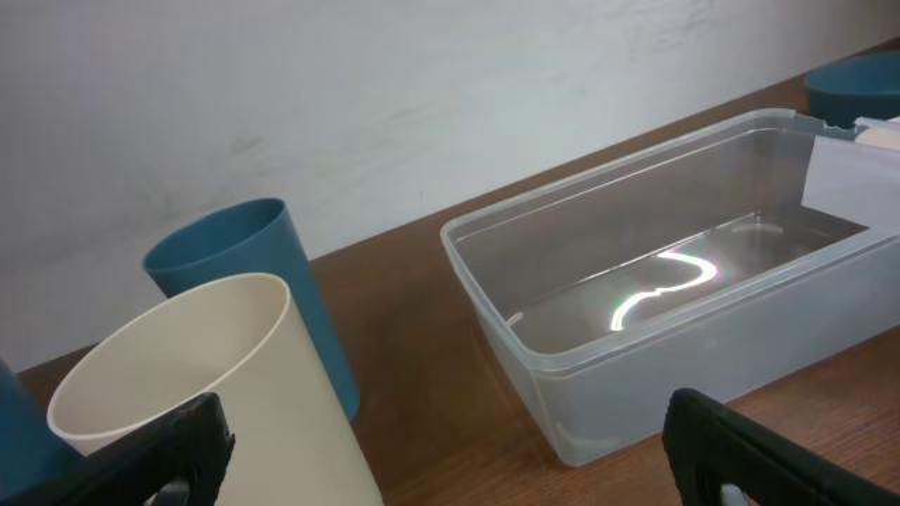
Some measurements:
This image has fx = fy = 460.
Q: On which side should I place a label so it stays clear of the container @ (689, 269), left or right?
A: Left
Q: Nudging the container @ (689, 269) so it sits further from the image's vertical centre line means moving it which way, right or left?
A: Right
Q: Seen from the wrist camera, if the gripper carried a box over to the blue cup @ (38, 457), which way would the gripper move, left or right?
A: Left
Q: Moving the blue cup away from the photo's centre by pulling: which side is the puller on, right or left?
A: Left
